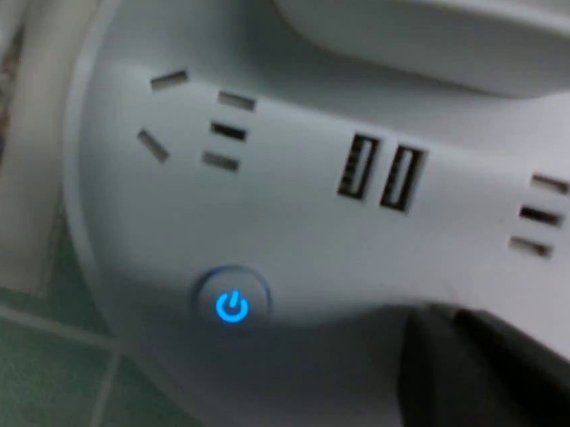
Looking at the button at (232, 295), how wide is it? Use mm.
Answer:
15
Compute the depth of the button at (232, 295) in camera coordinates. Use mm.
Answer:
125
